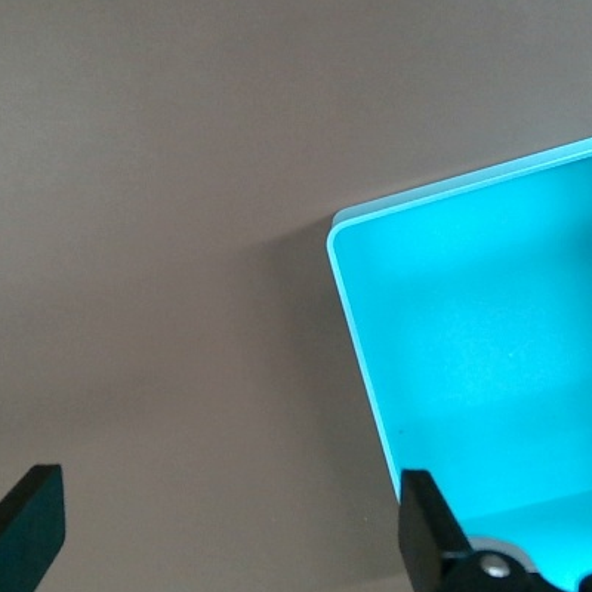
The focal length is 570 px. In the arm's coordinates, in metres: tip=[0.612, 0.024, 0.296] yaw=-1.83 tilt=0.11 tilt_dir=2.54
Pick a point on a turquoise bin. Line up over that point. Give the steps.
Turquoise bin: pixel (509, 358)
Going straight down, the gripper lands at: (271, 266)
Offset right in the image ≈ 0.194 m
Offset up in the image ≈ -0.081 m
Image right, in the arm's axes = (cos(yaw), sin(yaw)) = (cos(-1.83), sin(-1.83)) = (-0.256, -0.967)
Image up, in the arm's axes = (-sin(yaw), cos(yaw)) = (0.967, -0.256)
Move = offset right × image right + offset up × image up = 0.194 × (-0.256, -0.967) + (-0.081) × (0.967, -0.256) = (-0.128, -0.167) m
Goal = tip + move = (0.612, 0.024) + (-0.128, -0.167) = (0.484, -0.143) m
Length of the move = √((-0.128)² + (-0.167)²) = 0.210 m
Lined up before the move (within 0.02 m)? 0.210 ≥ 0.02, so no
